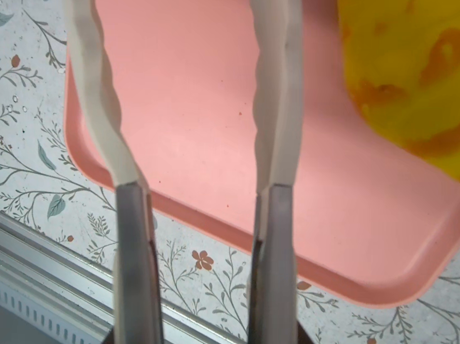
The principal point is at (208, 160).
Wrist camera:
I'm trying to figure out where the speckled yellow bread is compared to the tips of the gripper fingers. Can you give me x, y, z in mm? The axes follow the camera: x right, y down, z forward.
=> (92, -87, 18)
